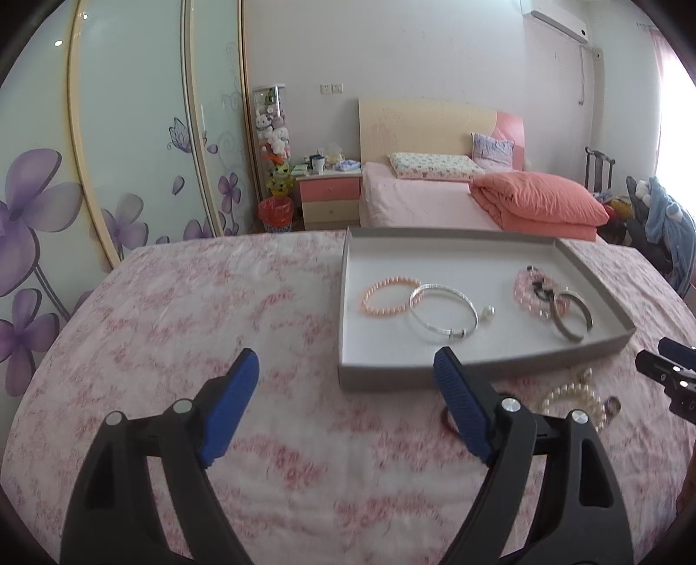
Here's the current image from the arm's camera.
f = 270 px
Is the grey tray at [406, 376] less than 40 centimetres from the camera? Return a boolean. True
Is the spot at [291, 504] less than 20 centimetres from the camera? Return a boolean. True
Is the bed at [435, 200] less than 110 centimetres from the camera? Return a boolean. False
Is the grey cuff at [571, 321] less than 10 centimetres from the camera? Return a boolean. False
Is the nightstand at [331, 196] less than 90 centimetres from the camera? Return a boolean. False
